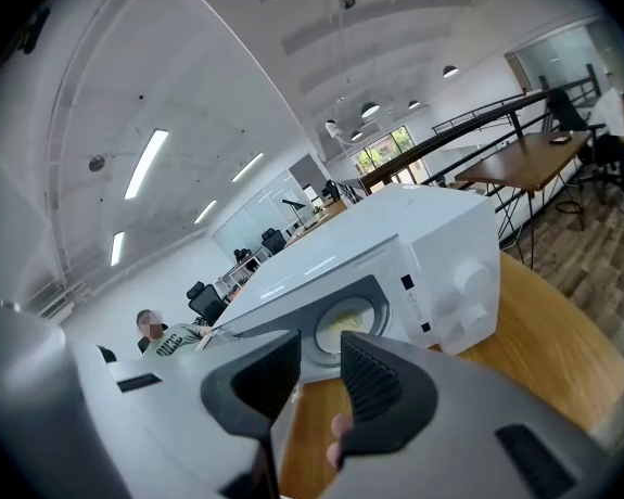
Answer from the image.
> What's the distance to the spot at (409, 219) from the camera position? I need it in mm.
approx. 166 millimeters
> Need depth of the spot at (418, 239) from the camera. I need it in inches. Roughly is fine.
approx. 5 inches
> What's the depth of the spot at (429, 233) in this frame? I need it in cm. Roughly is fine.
approx. 13 centimeters
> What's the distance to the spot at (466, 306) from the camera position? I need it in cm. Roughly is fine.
approx. 15 centimeters
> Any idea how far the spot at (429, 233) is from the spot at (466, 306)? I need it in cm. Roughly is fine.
approx. 12 centimeters
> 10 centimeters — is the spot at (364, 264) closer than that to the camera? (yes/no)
no
